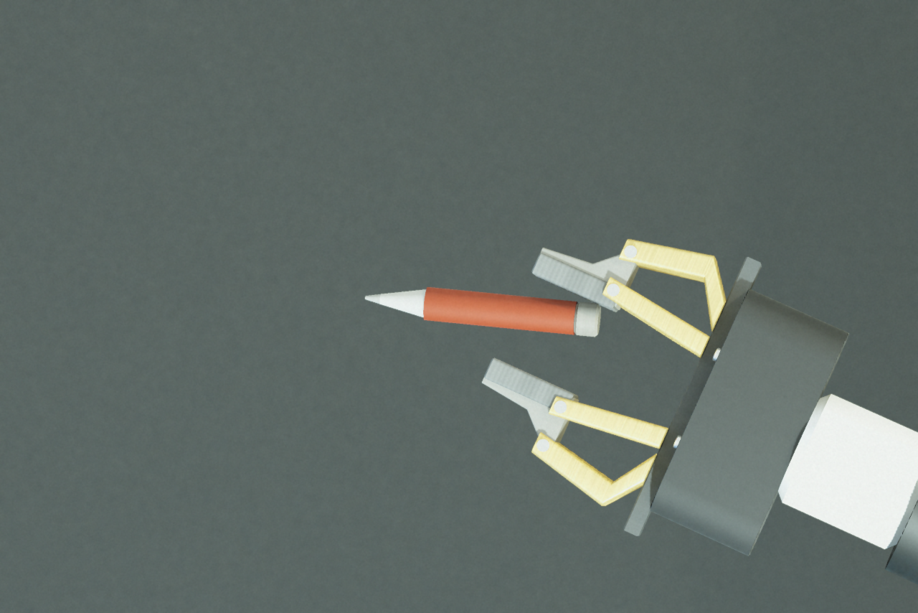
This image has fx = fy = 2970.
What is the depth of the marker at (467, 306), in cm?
109.5
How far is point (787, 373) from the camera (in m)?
1.05
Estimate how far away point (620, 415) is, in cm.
105.8
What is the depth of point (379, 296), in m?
1.08
